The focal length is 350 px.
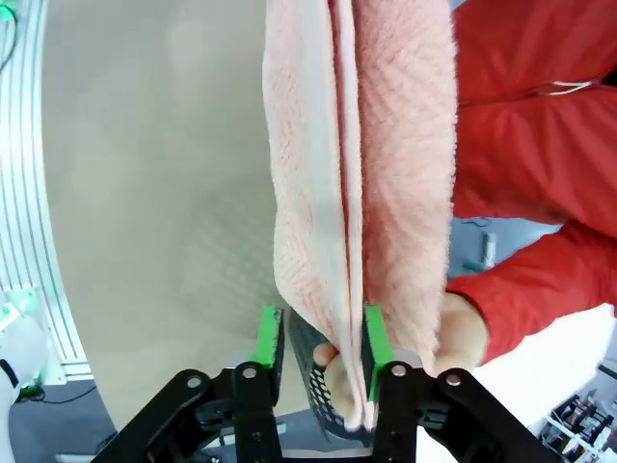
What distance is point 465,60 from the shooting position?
0.424 m

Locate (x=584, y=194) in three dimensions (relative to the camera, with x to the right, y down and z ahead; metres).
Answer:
(0.327, -0.051, 0.321)

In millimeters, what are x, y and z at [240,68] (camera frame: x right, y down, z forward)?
(-108, -265, 496)

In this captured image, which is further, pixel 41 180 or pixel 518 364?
pixel 518 364

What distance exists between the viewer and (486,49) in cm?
38.4

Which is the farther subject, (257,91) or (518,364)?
(518,364)

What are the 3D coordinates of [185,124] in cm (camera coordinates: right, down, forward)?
(-19.0, -17.2, 49.3)

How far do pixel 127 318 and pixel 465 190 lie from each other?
1.982 ft

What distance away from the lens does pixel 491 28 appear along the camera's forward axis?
368 mm

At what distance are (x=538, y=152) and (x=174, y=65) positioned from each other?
1.732 ft

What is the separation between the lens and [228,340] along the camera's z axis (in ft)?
1.930

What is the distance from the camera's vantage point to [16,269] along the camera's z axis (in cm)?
55.9

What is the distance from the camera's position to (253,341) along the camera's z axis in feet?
1.979

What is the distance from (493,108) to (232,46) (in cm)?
39.7

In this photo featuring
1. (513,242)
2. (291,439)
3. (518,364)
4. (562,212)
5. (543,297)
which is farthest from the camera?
(513,242)

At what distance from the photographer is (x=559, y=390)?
1.033 meters

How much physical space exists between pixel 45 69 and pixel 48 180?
0.605ft

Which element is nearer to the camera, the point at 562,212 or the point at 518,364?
the point at 562,212

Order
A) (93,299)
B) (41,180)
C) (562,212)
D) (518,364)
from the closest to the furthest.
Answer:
(562,212), (93,299), (41,180), (518,364)

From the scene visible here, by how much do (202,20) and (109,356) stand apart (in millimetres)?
589

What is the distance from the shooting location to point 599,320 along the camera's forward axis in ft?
3.406

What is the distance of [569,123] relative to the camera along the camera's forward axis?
0.307 metres

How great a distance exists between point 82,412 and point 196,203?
1.679 m
